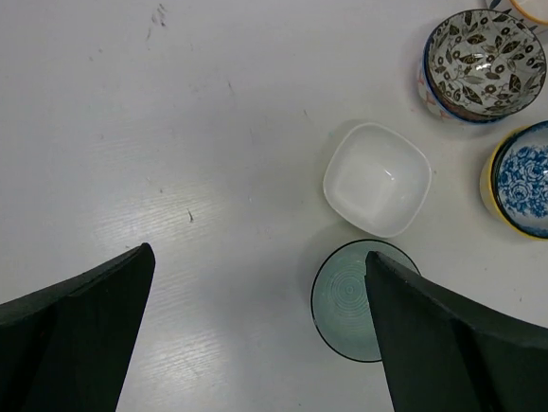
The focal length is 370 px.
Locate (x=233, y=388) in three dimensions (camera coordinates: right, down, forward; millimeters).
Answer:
(-41, 186, 371)

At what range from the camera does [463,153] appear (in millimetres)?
431

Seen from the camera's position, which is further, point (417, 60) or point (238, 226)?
point (417, 60)

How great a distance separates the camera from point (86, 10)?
0.385m

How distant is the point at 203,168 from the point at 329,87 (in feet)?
0.544

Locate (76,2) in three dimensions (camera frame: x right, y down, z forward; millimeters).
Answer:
(-205, -211, 384)

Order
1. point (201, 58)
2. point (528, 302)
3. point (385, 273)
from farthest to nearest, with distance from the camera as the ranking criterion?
point (528, 302)
point (201, 58)
point (385, 273)

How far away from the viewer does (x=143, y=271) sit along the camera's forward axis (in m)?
0.138

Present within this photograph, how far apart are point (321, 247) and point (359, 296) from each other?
66 millimetres

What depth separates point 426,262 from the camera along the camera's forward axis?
1.351 feet

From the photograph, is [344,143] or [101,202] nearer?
[101,202]

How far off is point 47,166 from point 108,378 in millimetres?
323

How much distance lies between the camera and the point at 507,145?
365 mm

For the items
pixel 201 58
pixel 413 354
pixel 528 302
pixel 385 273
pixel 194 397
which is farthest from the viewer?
pixel 528 302

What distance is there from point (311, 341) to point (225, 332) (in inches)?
3.57

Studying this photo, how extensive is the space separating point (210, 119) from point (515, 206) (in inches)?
13.66

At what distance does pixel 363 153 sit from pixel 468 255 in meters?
0.167

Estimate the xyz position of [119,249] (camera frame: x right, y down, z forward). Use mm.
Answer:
(-154, 43, 368)

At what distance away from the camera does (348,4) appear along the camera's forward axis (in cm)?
42.8

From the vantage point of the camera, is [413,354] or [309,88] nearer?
[413,354]

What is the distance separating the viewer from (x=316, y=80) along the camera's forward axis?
0.413 meters

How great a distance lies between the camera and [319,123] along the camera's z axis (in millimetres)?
409

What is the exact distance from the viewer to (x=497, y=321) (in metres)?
0.078
